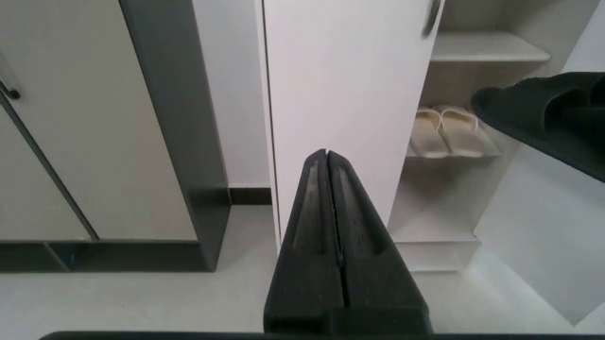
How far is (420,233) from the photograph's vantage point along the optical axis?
0.702 m

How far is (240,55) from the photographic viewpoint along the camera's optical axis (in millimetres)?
672

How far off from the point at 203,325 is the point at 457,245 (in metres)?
0.604

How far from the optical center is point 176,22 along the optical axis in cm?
52.8

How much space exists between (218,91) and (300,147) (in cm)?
31.0

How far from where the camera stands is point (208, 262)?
0.731 m

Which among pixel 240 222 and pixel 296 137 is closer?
pixel 296 137

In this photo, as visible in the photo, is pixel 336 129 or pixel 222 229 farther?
pixel 222 229

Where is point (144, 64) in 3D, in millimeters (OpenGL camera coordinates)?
(-213, 151, -437)

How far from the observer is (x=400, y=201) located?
765mm

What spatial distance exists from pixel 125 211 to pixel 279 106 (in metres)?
0.386

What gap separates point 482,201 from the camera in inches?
26.08

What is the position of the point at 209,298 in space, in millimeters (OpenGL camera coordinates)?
(-204, -284, -722)

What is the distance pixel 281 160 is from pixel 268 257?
0.356 meters

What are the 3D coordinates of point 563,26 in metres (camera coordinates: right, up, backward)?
(0.383, 0.213, -0.456)

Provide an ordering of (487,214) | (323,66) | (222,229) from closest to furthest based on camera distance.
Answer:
(323,66), (487,214), (222,229)

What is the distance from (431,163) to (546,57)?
0.397m

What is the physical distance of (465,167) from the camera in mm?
731

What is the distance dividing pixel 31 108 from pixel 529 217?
0.831m

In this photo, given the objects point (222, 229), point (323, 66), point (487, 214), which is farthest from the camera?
point (222, 229)

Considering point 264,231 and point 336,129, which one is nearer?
point 336,129

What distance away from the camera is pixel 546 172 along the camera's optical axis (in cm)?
50.3

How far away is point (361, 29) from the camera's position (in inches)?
15.86
